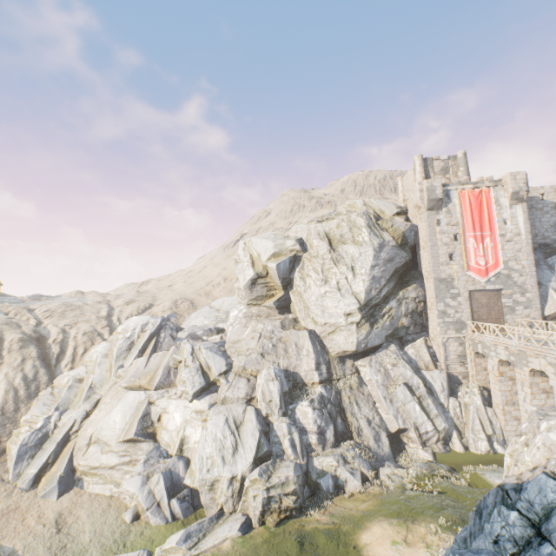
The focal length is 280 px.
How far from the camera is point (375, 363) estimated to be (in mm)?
25328

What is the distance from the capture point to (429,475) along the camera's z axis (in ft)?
57.6

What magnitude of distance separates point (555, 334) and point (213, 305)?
3628cm

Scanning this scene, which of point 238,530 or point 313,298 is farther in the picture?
point 313,298

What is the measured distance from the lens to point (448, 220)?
2653 centimetres

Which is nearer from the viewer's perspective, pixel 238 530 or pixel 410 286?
pixel 238 530

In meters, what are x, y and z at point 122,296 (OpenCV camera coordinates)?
(-33.22, 3.98, 59.22)

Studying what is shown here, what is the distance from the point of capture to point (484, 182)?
87.0ft

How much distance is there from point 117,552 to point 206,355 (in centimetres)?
1332

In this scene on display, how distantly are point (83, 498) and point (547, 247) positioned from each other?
4516cm

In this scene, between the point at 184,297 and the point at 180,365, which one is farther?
the point at 184,297

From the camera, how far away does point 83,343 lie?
3434 cm

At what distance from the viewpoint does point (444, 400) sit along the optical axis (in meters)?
23.5

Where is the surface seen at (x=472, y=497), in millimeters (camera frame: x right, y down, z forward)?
(10618, 11996, 15203)

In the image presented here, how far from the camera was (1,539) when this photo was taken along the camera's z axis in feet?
51.5

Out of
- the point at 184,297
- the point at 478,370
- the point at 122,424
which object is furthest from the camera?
the point at 184,297

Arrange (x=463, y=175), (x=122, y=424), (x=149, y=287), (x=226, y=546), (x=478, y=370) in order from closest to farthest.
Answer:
(x=226, y=546) → (x=122, y=424) → (x=478, y=370) → (x=463, y=175) → (x=149, y=287)

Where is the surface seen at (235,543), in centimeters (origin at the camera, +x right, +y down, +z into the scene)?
(-226, 1424, 1491)

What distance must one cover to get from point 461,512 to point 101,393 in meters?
28.3

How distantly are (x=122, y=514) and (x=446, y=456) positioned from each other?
22827 millimetres

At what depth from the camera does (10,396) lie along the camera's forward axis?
2553 cm

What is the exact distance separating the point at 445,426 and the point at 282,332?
15566 millimetres

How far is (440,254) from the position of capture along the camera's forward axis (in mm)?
26344
